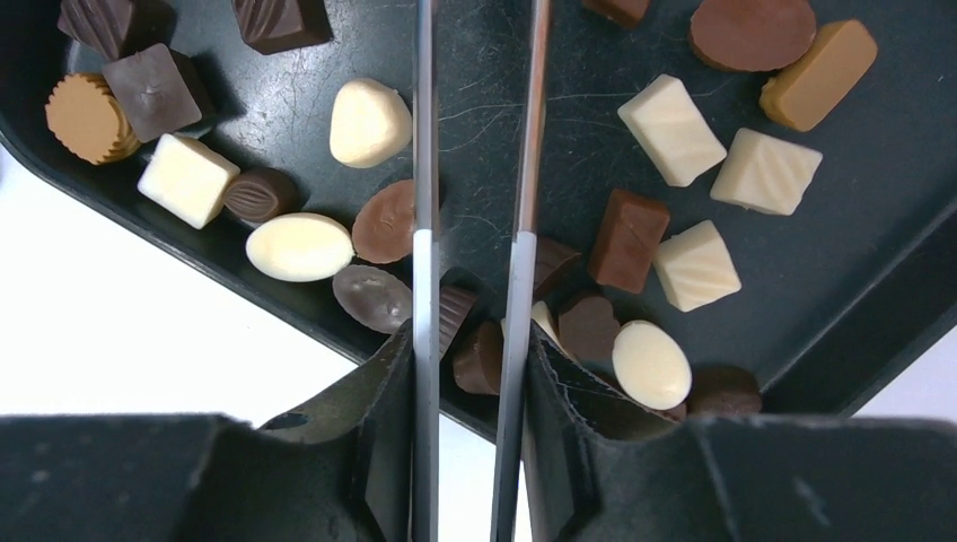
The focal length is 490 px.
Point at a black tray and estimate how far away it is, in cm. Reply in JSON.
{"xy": [842, 307], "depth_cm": 19.8}
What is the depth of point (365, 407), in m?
0.081
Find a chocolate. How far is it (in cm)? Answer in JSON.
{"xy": [154, 81], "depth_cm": 16.9}
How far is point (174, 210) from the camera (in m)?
0.185
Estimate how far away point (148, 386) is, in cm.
23.4
